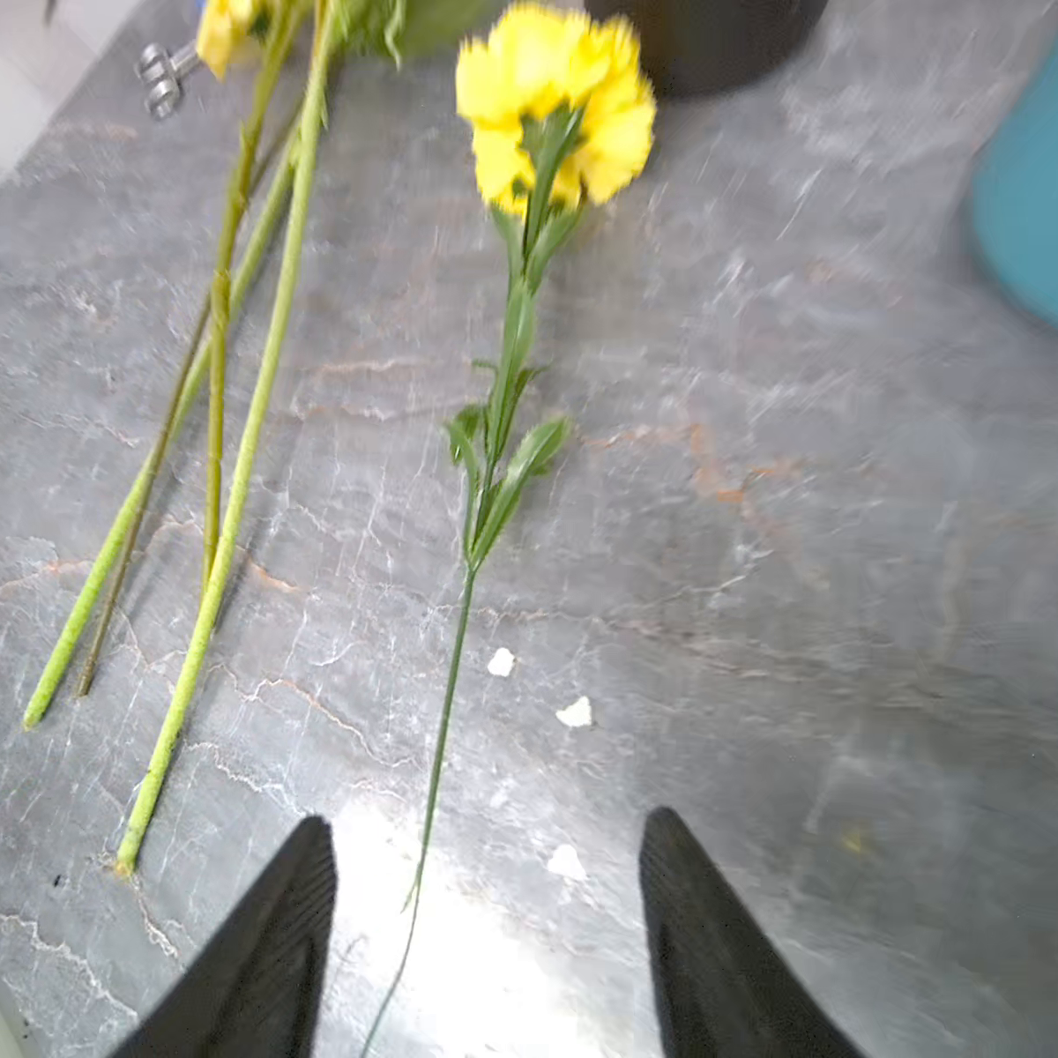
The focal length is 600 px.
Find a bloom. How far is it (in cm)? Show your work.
Pixel: (548, 60)
Endpoints: (462, 116), (651, 90)
Size in pixels = √((651 − 462)² + (116 − 90)²) = 191 px
True size ≈ 6.5 cm
Depth = focal length × true size / size in pixels = 600 × 6.5 / 191 = 20.4 cm
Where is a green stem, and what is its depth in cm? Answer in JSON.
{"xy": [325, 38], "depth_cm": 29.8}
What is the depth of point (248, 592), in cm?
25.2
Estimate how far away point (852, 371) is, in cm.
20.2
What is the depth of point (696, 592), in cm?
19.7
